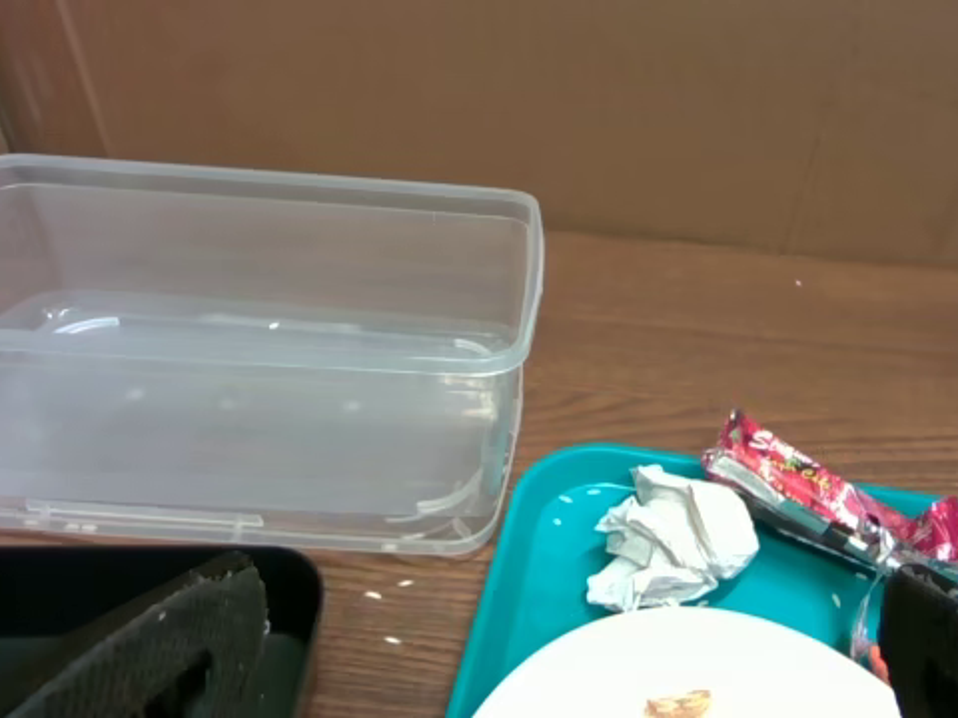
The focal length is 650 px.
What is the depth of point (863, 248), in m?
0.616
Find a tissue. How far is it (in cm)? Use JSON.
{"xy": [673, 539], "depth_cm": 27.2}
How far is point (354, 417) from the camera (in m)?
0.362
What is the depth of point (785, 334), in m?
0.490
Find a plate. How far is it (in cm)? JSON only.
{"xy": [673, 669], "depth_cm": 24.4}
